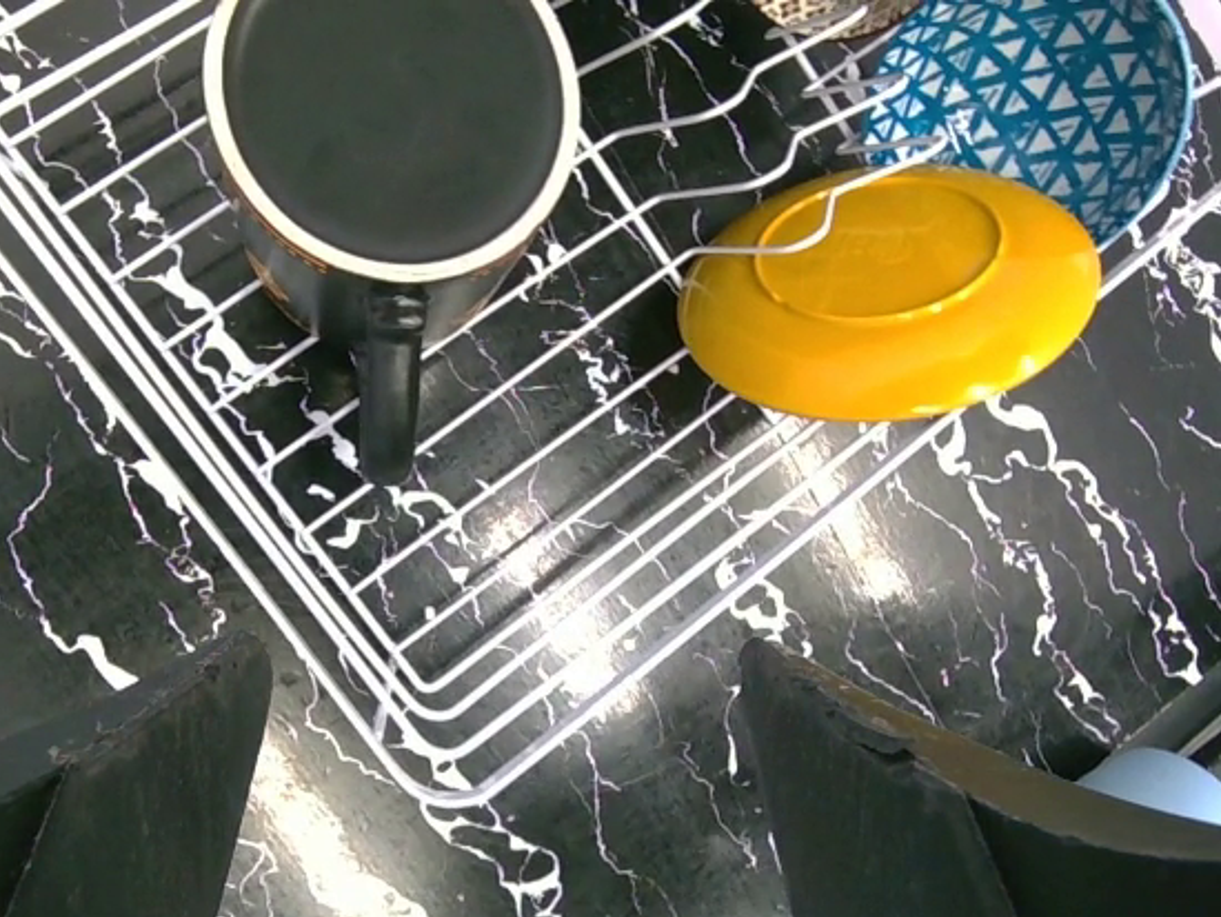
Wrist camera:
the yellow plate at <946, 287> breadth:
13.7cm
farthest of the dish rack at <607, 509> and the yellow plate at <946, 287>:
the dish rack
